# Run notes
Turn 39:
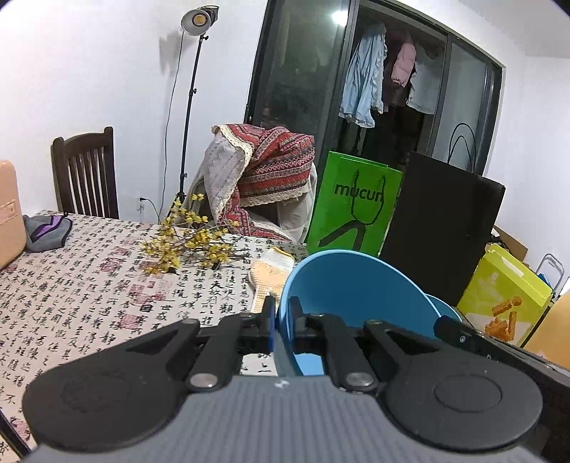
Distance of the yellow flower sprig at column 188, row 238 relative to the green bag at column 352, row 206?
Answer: 0.392m
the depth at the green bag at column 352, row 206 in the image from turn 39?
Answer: 0.620m
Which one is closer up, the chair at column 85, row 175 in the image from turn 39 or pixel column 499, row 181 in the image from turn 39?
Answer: the chair at column 85, row 175 in the image from turn 39
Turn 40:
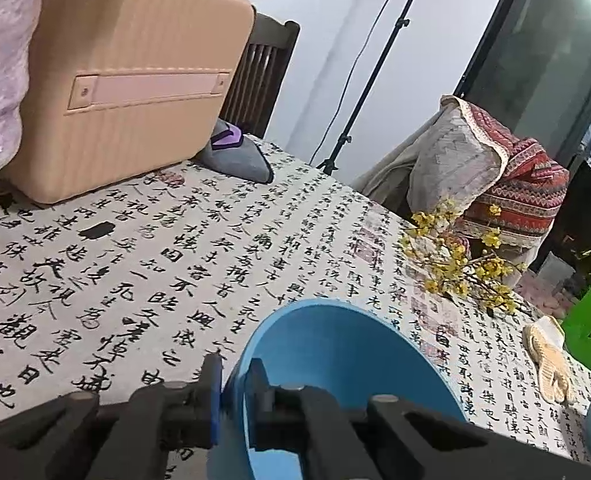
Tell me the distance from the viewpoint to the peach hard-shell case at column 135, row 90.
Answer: 0.379m
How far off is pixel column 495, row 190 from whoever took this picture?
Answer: 1.183m
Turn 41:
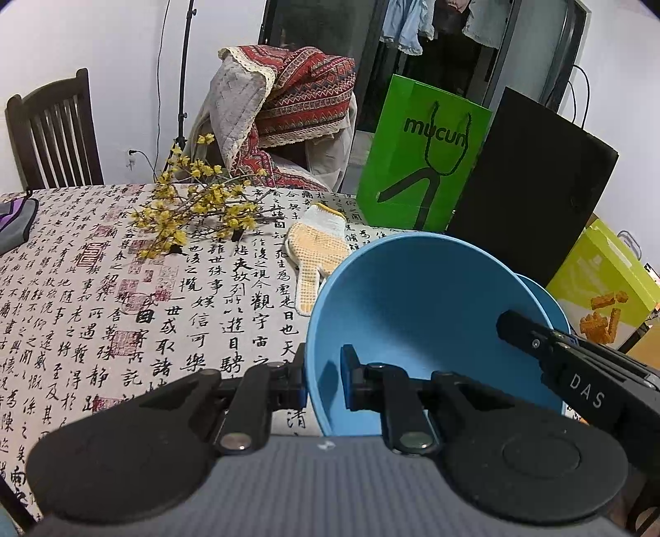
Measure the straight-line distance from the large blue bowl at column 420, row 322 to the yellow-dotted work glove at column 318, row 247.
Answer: 0.279m
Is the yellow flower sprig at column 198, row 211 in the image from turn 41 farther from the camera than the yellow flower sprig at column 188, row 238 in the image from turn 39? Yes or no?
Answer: no
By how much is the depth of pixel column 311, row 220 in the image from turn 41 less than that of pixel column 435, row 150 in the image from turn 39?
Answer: 1.591m
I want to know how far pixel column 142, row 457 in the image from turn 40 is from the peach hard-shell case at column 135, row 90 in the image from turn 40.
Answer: 0.385m
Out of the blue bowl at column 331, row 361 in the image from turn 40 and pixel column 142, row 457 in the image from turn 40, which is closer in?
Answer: pixel column 142, row 457 in the image from turn 40
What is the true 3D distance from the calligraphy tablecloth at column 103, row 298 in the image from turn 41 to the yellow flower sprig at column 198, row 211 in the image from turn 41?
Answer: 0.191m
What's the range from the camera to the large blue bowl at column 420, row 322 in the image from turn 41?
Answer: 0.209m
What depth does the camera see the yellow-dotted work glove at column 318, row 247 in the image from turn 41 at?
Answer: 0.466m
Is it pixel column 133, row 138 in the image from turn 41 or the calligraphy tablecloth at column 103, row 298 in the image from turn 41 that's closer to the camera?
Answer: the calligraphy tablecloth at column 103, row 298 in the image from turn 41
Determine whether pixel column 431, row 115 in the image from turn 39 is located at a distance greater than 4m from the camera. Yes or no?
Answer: no
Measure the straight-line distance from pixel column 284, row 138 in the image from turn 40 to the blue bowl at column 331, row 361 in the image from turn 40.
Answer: 1.738m
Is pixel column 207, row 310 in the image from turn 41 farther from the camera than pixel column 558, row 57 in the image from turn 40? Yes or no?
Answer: no
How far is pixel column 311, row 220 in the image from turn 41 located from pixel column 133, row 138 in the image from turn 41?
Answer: 1.424m
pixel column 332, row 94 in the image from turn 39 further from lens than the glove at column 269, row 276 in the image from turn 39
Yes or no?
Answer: yes
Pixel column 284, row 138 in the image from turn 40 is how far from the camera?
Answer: 1.884m
